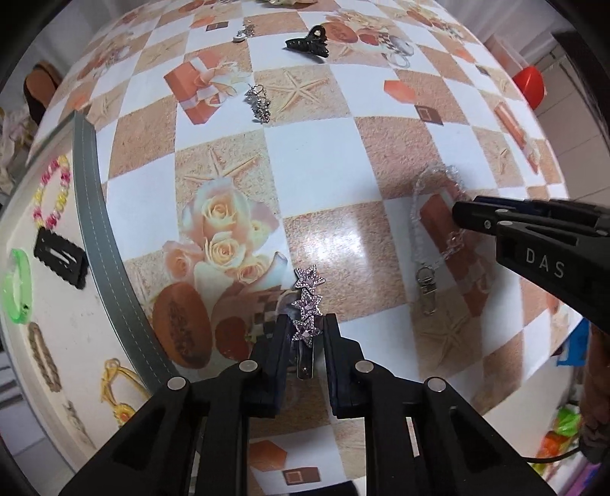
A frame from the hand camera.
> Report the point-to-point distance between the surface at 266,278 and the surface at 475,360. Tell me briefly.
16.7 cm
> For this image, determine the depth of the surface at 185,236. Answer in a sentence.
The surface at 185,236 sits about 12.7 cm away.
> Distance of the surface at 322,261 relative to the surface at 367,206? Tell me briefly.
About 4.4 cm, straight-line.
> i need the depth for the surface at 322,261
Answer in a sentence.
The depth is 13.3 cm.
